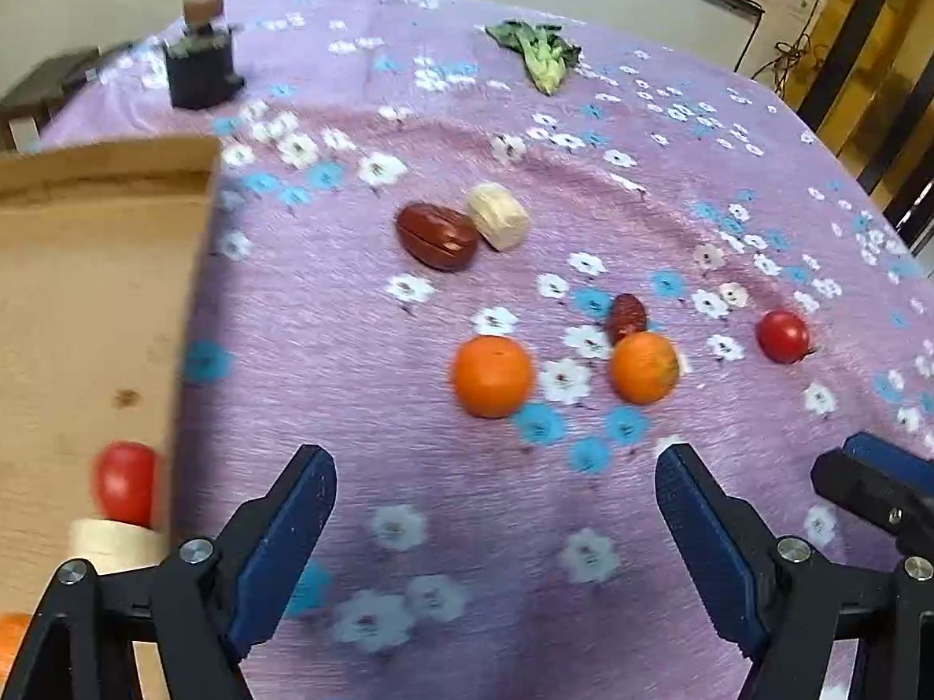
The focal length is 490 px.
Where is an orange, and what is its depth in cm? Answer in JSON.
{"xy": [494, 373], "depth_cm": 18.6}
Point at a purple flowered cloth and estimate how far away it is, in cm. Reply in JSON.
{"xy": [494, 643], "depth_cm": 13.9}
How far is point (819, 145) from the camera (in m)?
0.57
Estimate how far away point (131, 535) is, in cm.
10.5
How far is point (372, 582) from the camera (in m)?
0.14
